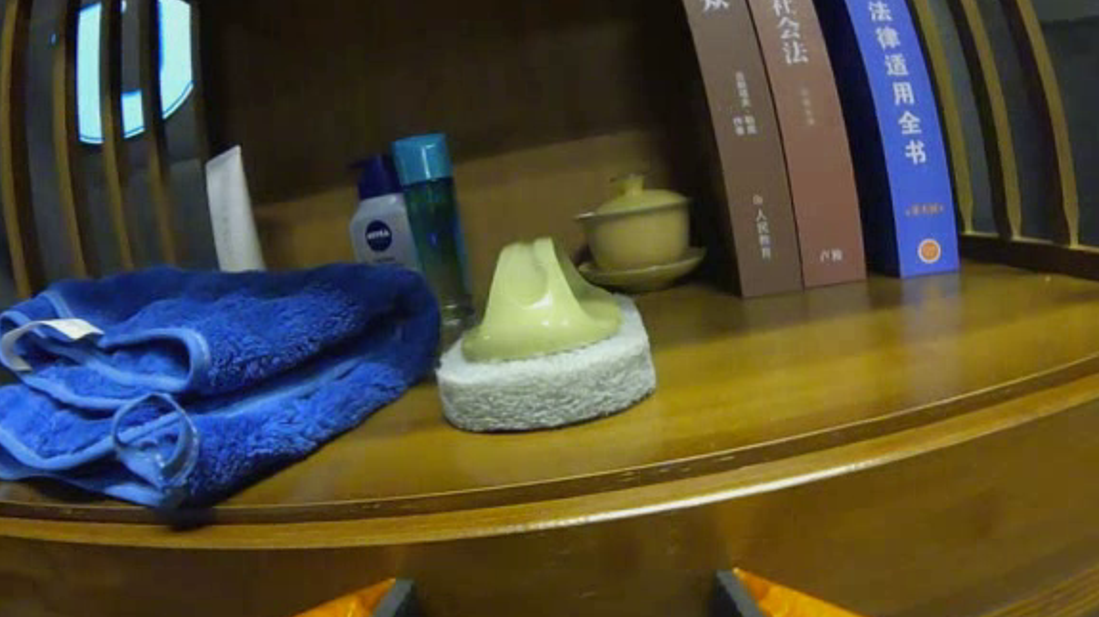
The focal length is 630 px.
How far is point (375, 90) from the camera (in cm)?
45.6
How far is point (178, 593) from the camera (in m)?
0.138
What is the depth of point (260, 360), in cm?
19.4
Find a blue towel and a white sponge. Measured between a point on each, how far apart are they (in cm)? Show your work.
Blue towel: at (195, 373), depth ≈ 17.4 cm
White sponge: at (560, 388), depth ≈ 18.6 cm
Difference in the image plane ≈ 11.5 cm
Depth difference = 18.6 - 17.4 = 1.2 cm
Distance = sqrt(difference in the image plane^2 + depth difference^2) = sqrt(11.5^2 + 1.2^2) = 11.6 cm
